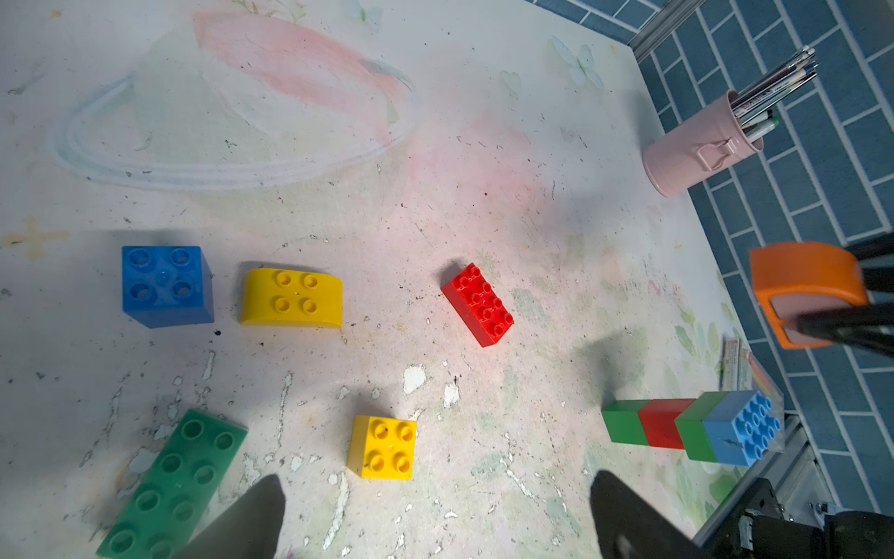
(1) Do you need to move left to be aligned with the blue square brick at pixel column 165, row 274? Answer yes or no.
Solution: Yes.
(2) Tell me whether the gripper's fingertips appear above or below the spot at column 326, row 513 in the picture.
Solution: Above.
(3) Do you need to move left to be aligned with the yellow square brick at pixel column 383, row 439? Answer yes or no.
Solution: Yes.
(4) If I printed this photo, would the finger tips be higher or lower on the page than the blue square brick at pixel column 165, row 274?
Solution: Lower.
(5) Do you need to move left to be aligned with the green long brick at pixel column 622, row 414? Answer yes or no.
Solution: No.
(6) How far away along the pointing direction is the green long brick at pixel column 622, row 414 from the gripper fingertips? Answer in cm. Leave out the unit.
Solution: 16.7
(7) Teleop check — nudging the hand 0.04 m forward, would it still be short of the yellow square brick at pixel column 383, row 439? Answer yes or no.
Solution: Yes.
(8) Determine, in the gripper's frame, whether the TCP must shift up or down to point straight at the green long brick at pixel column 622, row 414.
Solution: down
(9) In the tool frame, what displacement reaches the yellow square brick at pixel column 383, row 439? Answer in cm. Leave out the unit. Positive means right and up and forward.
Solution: [-3.2, -6.4, 6.8]
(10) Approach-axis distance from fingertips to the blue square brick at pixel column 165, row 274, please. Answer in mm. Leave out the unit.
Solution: 87
